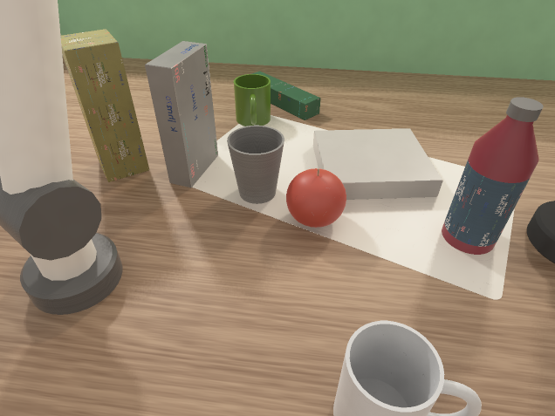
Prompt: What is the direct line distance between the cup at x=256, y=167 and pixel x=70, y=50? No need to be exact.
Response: about 11 inches

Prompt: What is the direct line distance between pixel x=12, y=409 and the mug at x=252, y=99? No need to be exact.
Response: about 21 inches

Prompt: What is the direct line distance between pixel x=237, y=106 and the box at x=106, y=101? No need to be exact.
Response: about 10 inches

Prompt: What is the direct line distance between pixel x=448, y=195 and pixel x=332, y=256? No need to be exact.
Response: about 9 inches

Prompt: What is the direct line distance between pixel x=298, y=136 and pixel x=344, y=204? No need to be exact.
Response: about 10 inches

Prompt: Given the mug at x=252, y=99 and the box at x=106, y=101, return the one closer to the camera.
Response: the box

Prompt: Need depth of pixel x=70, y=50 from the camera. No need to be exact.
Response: about 19 inches

